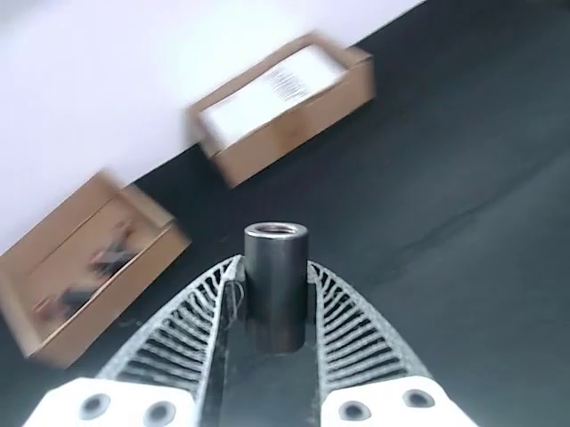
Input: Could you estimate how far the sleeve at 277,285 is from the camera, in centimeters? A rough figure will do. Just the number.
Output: 12
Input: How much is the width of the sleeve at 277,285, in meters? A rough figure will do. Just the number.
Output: 0.02
